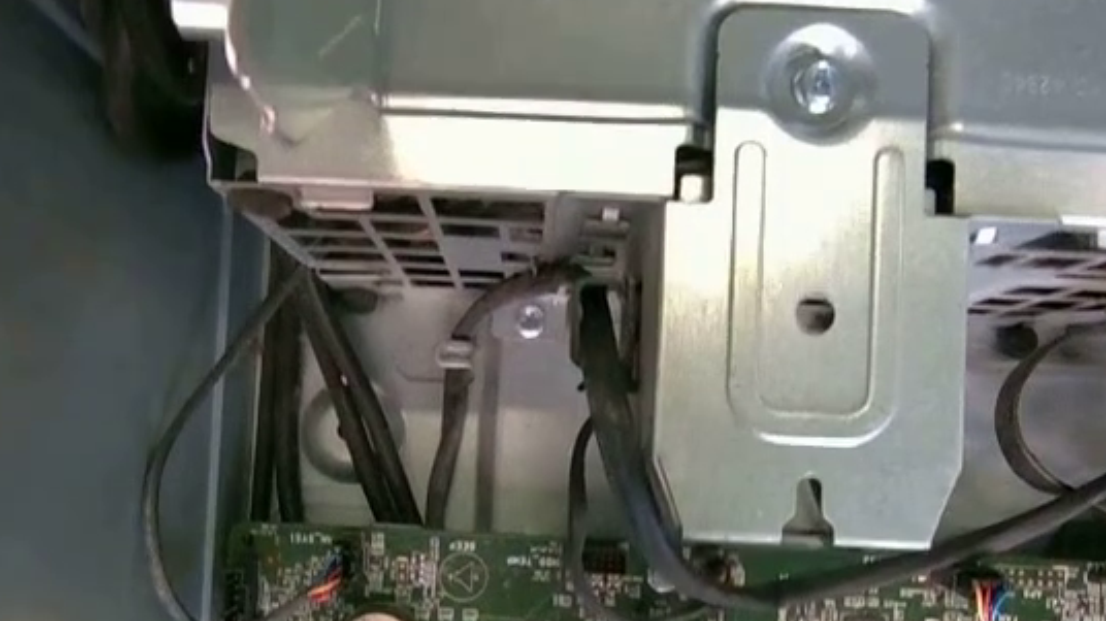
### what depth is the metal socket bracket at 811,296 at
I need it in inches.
The metal socket bracket at 811,296 sits about 5.0 inches away.

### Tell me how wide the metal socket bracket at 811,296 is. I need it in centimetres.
Around 4.7 centimetres across.

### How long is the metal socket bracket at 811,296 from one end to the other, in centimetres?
I make the metal socket bracket at 811,296 about 7.5 centimetres.

